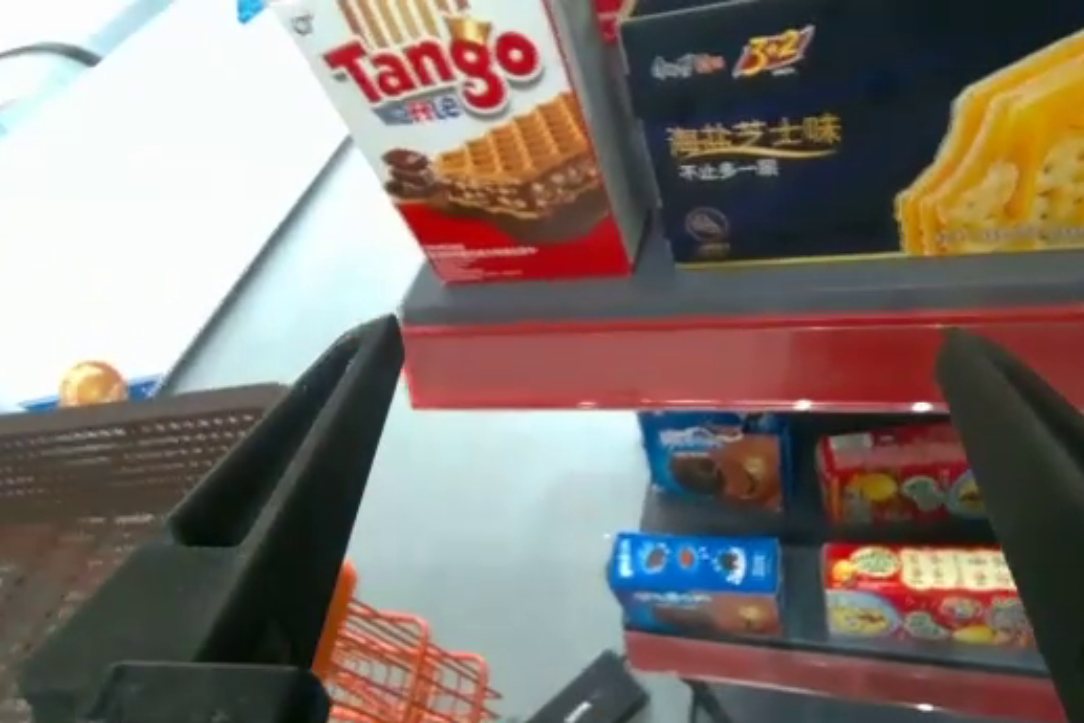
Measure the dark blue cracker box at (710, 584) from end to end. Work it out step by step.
True size ≈ 13.5 cm
Endpoints: (608, 581), (778, 586)
Apparent size = √((778 - 608)² + (586 - 581)²) = 170 px
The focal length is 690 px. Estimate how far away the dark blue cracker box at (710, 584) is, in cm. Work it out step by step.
Depth = focal length · true size / apparent size = 690 · 13.5 / 170 = 54.8 cm
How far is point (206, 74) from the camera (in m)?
1.85
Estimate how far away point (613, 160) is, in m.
0.27
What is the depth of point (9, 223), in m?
1.44
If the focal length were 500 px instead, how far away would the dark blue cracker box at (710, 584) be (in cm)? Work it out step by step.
Depth = focal length · true size / apparent size = 500 · 13.5 / 170 = 39.7 cm
